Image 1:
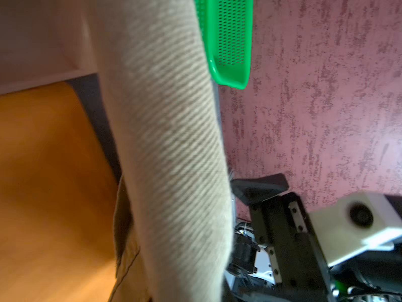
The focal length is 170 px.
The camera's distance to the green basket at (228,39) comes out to 17.4 inches.
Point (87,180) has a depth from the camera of 7.0 inches.
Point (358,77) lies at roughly 17.7 inches from the camera.
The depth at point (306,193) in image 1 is 25.5 inches.
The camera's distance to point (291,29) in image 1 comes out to 18.2 inches.
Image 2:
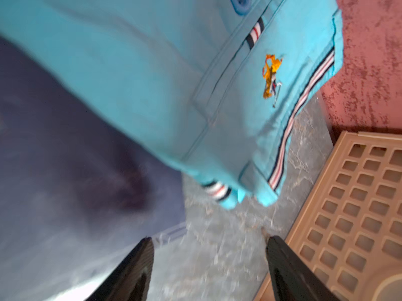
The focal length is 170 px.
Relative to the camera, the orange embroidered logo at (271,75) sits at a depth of 4.9 inches.
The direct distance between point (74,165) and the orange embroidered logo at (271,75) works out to 5.4 inches.
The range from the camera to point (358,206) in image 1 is 6.4 inches.
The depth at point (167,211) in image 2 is 4.8 inches.
